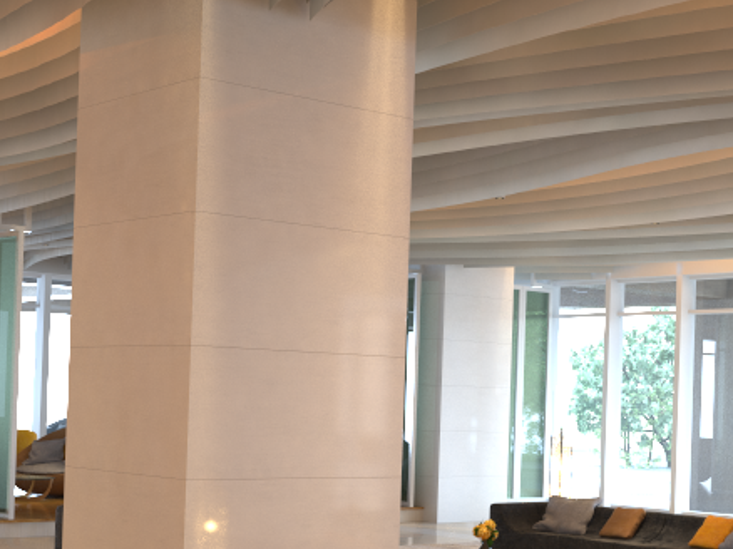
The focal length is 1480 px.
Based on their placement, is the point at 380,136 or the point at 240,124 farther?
the point at 380,136

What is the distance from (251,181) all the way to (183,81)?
22.1 inches

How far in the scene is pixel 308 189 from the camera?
751 cm

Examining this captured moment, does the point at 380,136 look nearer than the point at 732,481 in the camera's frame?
Yes

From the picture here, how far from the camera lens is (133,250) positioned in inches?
299

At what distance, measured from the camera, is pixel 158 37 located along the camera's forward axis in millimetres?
7542

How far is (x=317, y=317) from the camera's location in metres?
7.50

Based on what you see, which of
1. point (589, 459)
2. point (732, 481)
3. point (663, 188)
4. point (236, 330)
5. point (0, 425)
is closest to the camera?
point (236, 330)

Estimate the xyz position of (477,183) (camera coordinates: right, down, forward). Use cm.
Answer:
(100, -82, 1341)

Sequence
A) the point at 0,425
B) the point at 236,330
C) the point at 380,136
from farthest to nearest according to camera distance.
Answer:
the point at 0,425, the point at 380,136, the point at 236,330

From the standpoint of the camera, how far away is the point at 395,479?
305 inches

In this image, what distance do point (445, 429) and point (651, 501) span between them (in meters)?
3.11

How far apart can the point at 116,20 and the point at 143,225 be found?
1.12 metres

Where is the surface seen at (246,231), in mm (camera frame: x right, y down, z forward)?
(-560, -198, 7292)

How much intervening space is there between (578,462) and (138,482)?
49.2 feet

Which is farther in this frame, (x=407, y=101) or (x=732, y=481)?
(x=732, y=481)

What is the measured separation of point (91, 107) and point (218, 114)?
43.6 inches

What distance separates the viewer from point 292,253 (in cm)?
744

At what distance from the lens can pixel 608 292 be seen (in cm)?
2117

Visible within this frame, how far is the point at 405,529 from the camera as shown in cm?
1893

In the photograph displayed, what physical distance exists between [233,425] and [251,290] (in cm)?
66

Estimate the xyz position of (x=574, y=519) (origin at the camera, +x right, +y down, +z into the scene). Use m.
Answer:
(2.16, 2.56, 15.28)

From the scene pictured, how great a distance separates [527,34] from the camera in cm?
764
